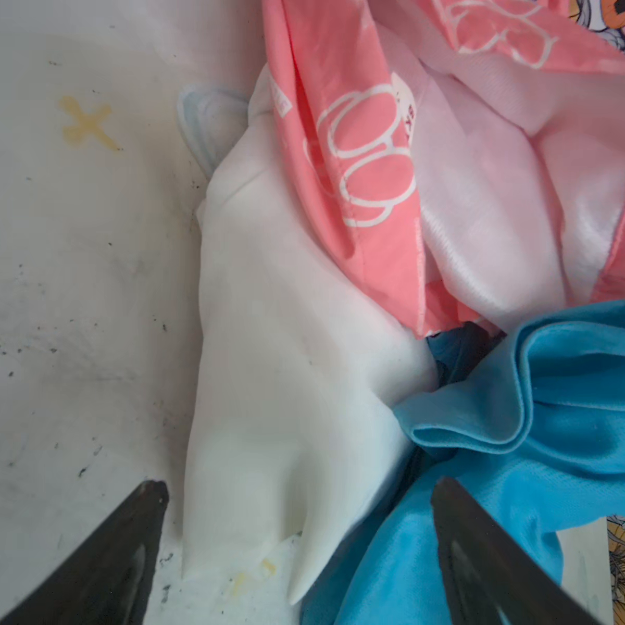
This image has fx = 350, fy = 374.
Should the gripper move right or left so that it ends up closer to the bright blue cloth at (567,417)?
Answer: right
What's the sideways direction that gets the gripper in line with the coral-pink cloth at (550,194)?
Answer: right
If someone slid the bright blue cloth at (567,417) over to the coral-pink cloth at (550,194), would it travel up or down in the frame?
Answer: up
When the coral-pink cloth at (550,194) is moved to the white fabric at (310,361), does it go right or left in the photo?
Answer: left
